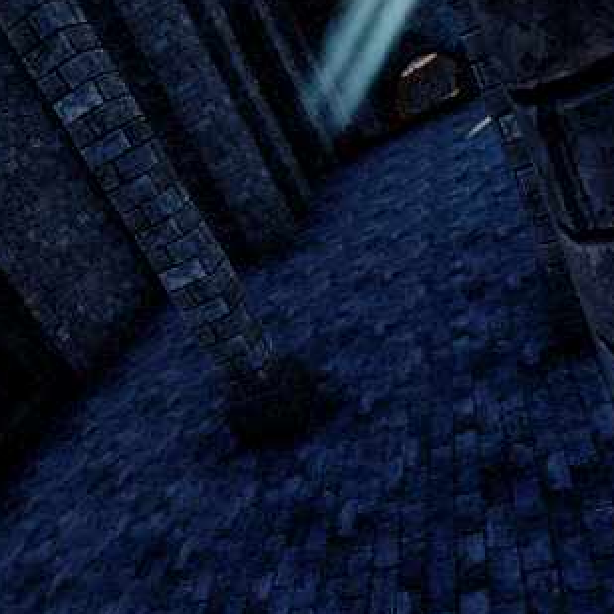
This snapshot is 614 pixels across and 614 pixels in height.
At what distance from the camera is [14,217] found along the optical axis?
1043 cm

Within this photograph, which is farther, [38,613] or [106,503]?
[106,503]

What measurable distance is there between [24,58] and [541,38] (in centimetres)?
517

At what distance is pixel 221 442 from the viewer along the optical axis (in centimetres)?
662

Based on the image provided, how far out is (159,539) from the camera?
5.52m

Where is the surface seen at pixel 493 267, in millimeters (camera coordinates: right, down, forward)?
(2057, -424, 7311)

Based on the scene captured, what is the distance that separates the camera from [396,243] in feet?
31.6

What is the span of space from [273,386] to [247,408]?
0.33 m

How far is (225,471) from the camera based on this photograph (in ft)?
19.8

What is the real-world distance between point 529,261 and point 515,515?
3682 mm

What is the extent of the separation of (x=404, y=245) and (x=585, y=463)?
560cm

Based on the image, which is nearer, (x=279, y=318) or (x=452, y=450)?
(x=452, y=450)

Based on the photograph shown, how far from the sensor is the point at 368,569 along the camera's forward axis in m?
4.11

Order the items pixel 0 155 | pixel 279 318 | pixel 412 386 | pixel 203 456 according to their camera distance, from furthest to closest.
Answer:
pixel 0 155 > pixel 279 318 > pixel 203 456 > pixel 412 386

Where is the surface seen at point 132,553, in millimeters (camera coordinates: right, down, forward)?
(-1588, 2228, 5523)

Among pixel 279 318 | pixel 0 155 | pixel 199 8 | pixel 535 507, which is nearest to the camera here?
pixel 535 507

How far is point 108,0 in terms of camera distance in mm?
11259

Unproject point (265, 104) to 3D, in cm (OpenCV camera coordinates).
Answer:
(-95, -432, 1385)

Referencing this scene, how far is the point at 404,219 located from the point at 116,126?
243 inches

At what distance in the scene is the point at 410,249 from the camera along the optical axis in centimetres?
911

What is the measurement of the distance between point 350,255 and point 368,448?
17.2 feet

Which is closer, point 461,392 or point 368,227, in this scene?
point 461,392

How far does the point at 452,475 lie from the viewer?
4559 mm
